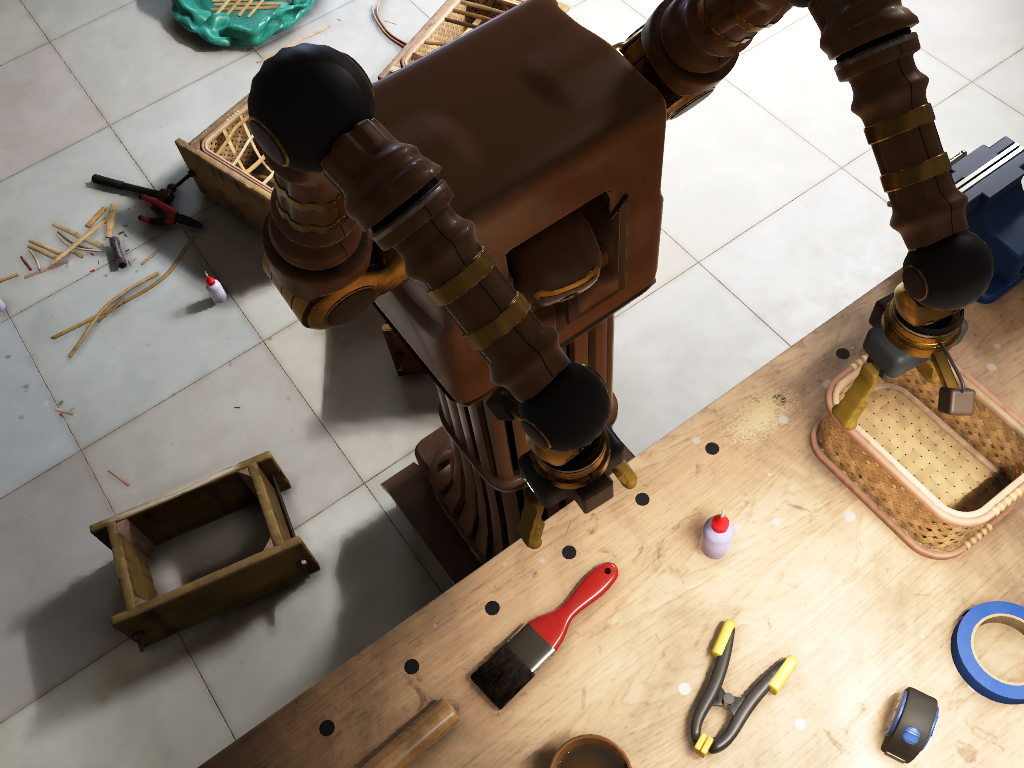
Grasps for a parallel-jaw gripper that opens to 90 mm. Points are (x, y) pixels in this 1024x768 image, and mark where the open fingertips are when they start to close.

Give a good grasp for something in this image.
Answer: [[520, 615], [568, 660]]

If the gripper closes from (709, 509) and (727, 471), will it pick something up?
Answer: No

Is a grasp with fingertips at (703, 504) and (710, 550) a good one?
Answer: No

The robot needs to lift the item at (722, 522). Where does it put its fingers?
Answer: [[702, 513], [733, 541]]

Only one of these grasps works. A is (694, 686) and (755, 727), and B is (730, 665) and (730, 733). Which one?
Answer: A

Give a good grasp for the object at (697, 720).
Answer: [[698, 677], [762, 717]]

